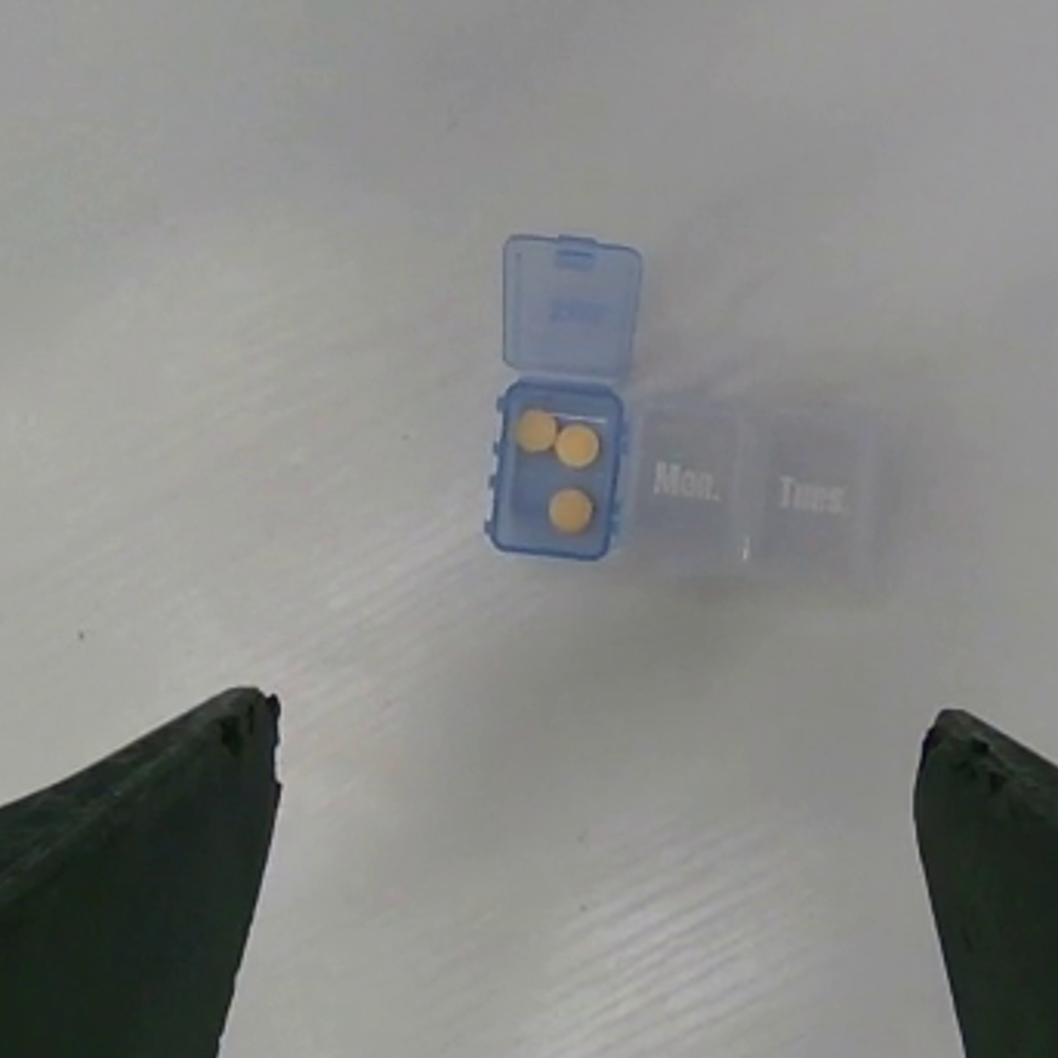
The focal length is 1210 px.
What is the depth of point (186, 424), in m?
0.29
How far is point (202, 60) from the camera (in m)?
0.29
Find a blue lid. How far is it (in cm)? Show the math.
Pixel: (569, 285)
Edges: (503, 301), (635, 313)
Span in pixels = sqrt((635 - 503)**2 + (313 - 301)**2) = 133 px
Actual span ~ 2.8 cm
Distance = focal length * actual span / span in pixels = 1210 * 2.8 / 133 = 25.5 cm
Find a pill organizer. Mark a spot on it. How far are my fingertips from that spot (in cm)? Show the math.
Where the fingertips would meet: at (589, 731), depth ~ 14.9 cm
Pill organizer: at (692, 485), depth ~ 27.0 cm
Forward = object depth - fingertip depth = 27.0 - 14.9 = 12.1 cm
Right of the fingertips ~ 2.1 cm
Down from the fingertips ~ -4.0 cm
Straight-line distance = sqrt(forward**2 + right**2 + down**2) = sqrt(12.1**2 + 2.1**2 + (-4.0)**2) = 12.9 cm
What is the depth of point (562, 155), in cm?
29.0
